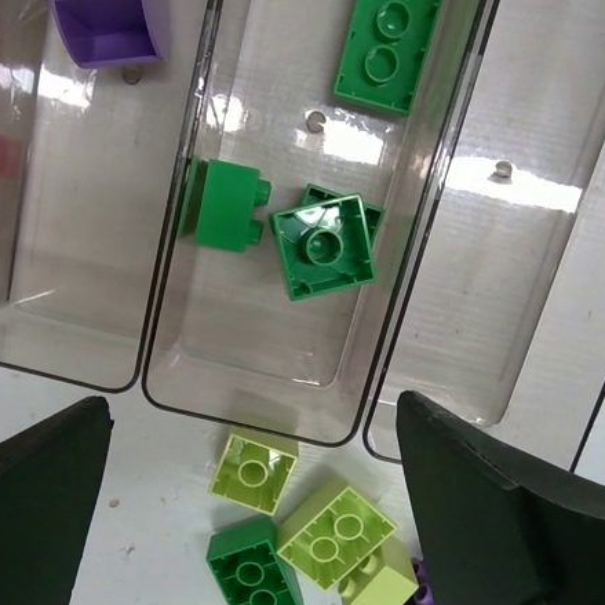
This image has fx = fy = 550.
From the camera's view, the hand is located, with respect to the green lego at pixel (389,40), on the left.
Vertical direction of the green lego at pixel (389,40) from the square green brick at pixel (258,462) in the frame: up
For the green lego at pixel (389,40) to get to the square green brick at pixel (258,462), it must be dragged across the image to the left.
